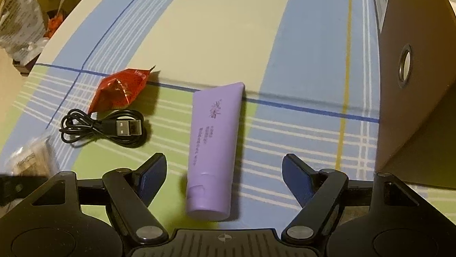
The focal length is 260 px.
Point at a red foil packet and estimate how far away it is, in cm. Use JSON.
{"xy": [119, 89], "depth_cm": 21.4}
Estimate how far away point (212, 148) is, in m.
0.16
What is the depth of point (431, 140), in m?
0.09
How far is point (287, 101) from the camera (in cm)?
19.9
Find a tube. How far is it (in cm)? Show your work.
Pixel: (216, 107)
Edge pixels: (189, 147), (235, 152)
Size in pixels = √((235 − 189)² + (152 − 147)²) = 46 px
Actual size ≈ 3.1 cm
Distance from the camera = focal length × actual size ÷ size in pixels = 260 × 3.1 ÷ 46 = 17.5 cm
